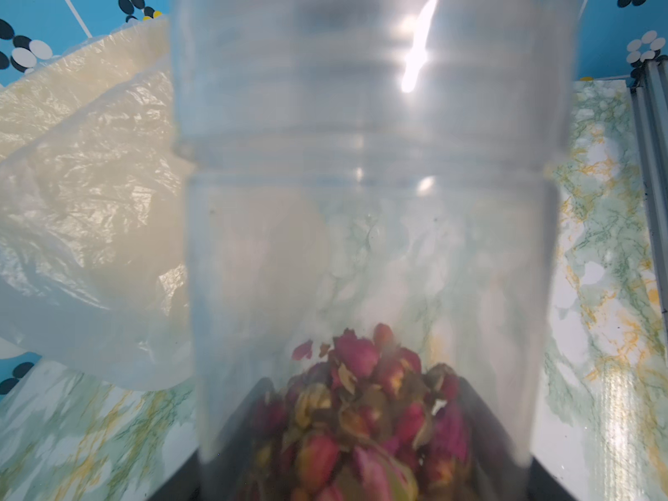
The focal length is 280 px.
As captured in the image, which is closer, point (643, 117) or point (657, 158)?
point (657, 158)

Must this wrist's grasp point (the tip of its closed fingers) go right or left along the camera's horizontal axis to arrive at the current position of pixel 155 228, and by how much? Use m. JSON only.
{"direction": "left", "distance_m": 0.096}

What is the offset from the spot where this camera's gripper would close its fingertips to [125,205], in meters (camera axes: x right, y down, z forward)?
(-0.106, -0.066, 0.042)

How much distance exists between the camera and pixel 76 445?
35.2cm

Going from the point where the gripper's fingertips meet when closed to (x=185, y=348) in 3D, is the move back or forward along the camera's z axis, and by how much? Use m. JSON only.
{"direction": "forward", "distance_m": 0.081}

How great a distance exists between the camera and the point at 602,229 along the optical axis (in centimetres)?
30.0

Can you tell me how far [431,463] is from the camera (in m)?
0.062

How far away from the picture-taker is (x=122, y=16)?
45.7 cm

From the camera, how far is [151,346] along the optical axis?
0.167 m

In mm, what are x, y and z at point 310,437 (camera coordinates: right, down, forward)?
(-5, 44, 73)

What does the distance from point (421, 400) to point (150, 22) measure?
1.261 feet

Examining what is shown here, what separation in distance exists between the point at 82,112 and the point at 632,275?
1.472ft

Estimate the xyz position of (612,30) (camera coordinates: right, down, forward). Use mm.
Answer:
(481, -355, 426)

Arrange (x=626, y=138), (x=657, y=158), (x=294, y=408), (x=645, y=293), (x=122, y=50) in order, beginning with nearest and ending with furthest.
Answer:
(x=294, y=408) → (x=645, y=293) → (x=122, y=50) → (x=657, y=158) → (x=626, y=138)

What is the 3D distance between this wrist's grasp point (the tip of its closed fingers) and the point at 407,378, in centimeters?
11.4

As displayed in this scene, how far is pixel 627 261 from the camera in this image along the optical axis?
0.900 feet

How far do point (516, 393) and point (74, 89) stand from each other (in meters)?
0.491

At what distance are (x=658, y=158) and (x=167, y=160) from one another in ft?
1.790

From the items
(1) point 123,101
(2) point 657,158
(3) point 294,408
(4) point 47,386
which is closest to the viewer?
(1) point 123,101

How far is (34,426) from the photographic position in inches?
15.11

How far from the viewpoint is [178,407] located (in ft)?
1.108

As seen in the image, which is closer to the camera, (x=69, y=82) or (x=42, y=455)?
(x=69, y=82)

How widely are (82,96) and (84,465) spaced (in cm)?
35.7

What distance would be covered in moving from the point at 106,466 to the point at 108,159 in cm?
34.3

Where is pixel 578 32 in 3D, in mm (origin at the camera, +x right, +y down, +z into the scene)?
(433, -361, 443)

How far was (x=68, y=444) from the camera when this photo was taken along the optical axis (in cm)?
35.6

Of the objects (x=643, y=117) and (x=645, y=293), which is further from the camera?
(x=643, y=117)
